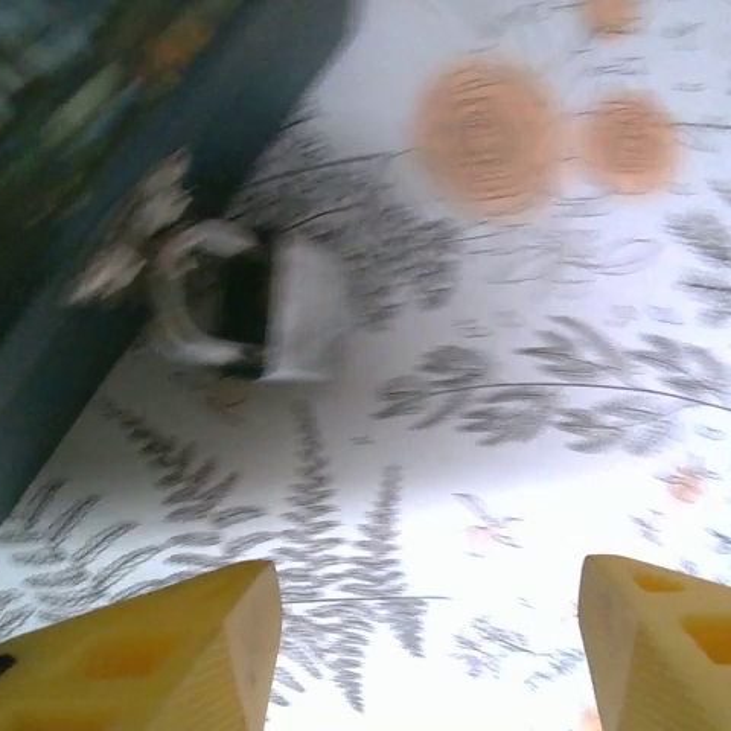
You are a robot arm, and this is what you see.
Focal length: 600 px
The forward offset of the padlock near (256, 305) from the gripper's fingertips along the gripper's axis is 4.0 cm.
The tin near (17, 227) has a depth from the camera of 6.1 cm.
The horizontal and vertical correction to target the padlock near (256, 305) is 3.4 cm left and 3.2 cm up.
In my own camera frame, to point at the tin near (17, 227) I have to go up.
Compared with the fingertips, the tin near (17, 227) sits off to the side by 4.4 cm left.
